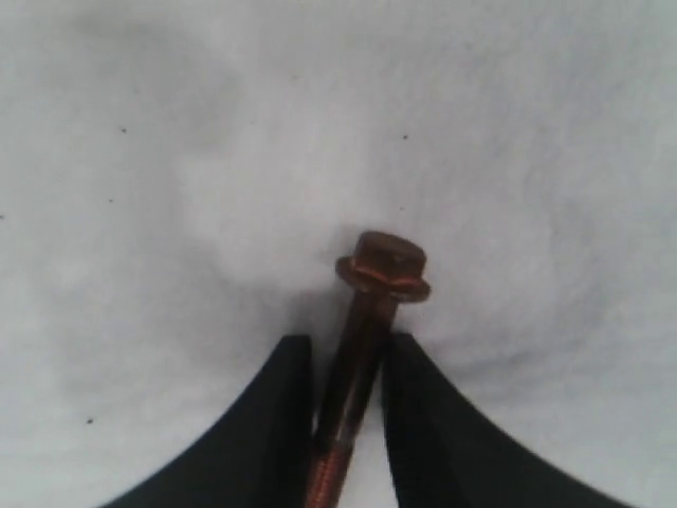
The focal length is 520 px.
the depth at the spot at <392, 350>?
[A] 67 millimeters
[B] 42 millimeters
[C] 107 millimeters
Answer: [C]
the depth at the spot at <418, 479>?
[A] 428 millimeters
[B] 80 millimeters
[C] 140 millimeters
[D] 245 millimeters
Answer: [B]
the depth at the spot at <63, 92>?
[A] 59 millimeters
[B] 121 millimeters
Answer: [B]
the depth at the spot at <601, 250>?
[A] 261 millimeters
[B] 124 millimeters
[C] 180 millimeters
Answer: [B]
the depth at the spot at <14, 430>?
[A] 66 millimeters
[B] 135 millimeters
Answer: [B]
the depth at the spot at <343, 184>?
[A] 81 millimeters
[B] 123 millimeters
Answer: [B]
